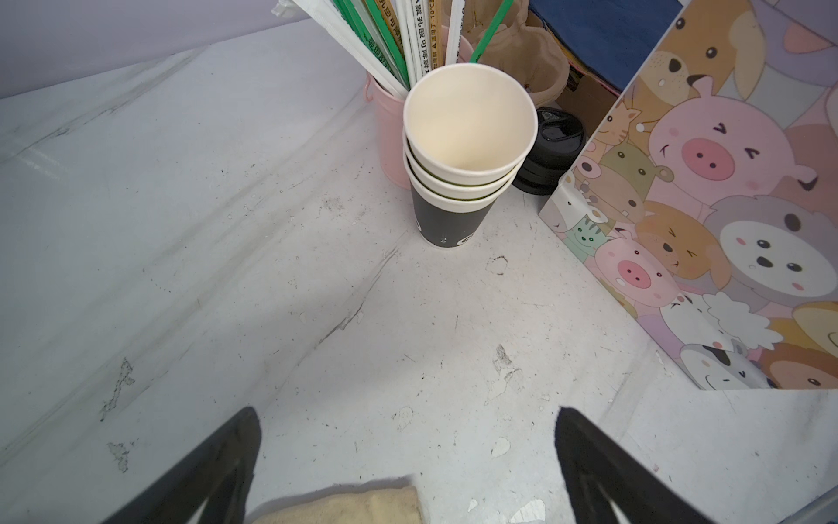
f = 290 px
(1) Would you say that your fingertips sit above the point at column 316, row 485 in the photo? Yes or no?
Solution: Yes.
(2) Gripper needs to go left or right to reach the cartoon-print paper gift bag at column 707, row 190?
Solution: Right.
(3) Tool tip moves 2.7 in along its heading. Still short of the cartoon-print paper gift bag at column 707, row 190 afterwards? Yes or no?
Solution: Yes.
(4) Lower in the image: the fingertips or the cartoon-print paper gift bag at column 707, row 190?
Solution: The fingertips.
